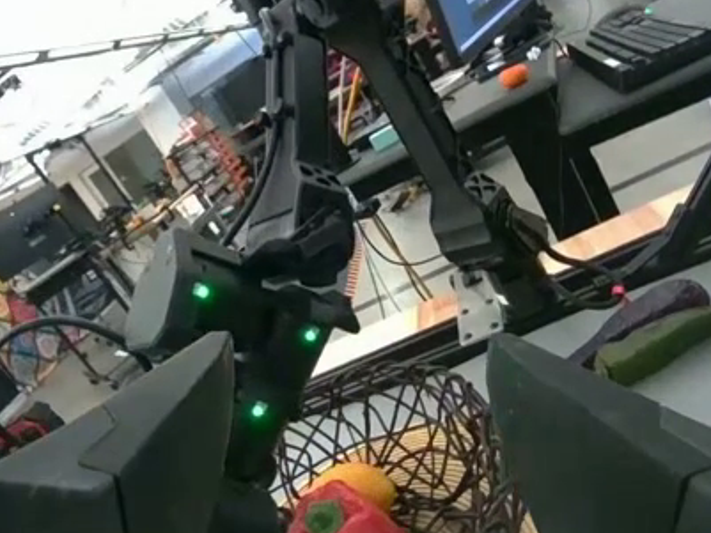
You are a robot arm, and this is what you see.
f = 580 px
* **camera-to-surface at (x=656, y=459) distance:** 0.065 m
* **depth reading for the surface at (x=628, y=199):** 2.546 m
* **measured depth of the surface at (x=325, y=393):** 0.656 m
